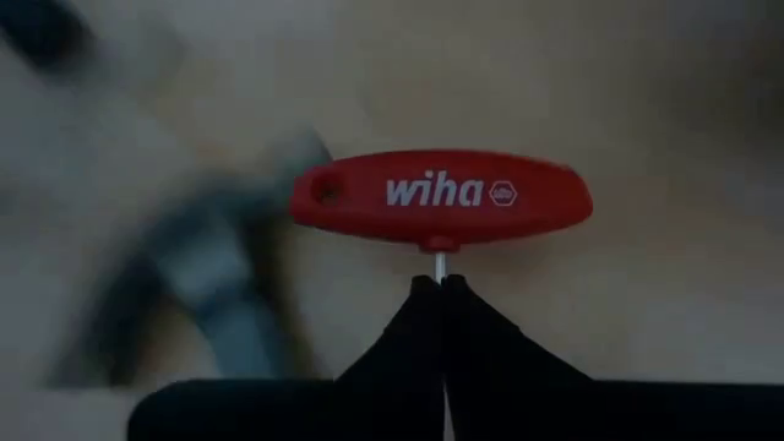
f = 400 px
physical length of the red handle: 7.9 centimetres
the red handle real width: 2.5 centimetres
